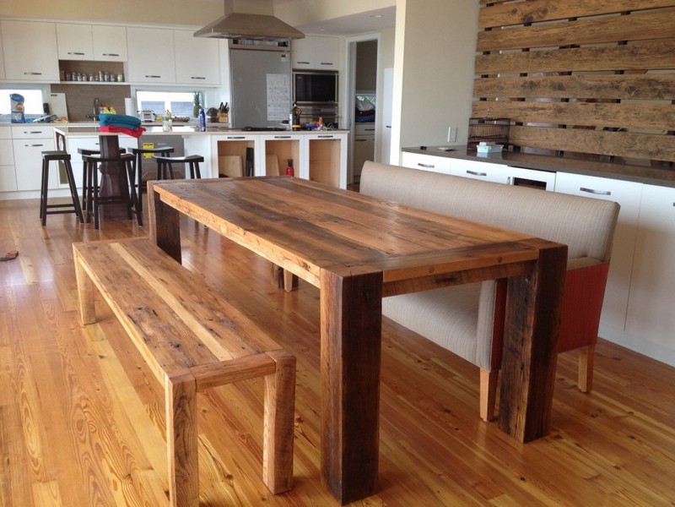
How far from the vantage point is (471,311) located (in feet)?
7.84

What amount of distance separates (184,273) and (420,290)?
4.03 ft

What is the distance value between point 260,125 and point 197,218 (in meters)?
5.87

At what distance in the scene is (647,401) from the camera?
2508mm

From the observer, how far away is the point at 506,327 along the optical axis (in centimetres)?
217

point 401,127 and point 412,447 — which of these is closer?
point 412,447

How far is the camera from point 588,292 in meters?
2.41

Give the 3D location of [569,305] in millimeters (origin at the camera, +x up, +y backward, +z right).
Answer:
(-200, -2369, 896)

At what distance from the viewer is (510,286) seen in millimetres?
2117

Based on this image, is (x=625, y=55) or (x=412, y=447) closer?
(x=412, y=447)

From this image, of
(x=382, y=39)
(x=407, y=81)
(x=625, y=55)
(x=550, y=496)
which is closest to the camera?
(x=550, y=496)

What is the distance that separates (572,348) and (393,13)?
4.94 m

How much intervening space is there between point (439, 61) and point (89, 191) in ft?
10.9

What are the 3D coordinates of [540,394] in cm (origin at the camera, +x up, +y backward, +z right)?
(-50, -218, 72)

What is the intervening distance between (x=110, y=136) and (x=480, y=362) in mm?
4517

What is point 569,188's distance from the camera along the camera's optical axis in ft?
10.8

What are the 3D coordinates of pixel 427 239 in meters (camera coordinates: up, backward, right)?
(0.05, -2.12, 0.31)

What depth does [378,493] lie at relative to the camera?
190cm

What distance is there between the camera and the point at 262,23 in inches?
277

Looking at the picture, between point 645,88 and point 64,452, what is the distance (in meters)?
3.38

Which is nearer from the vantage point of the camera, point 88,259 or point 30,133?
point 88,259

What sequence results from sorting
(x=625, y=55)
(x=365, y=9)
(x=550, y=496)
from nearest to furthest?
(x=550, y=496)
(x=625, y=55)
(x=365, y=9)

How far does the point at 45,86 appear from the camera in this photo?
7602mm
